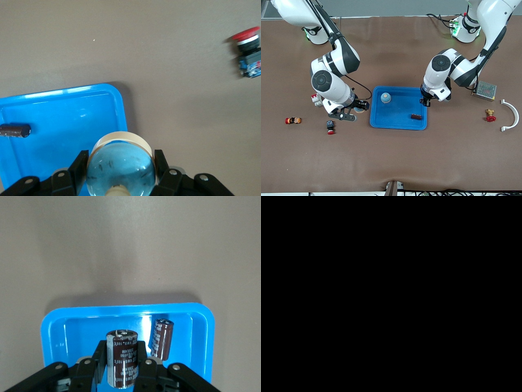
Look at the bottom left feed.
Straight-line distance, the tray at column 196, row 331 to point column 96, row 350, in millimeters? Roughly 190mm in a straight line.
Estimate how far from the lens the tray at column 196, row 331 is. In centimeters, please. 26.7cm from the camera.
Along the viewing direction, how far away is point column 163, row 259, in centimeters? 25.5cm.
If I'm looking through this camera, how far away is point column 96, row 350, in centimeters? 14.1cm.
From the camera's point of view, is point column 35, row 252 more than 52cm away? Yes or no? No.
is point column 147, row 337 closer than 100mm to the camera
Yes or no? No.
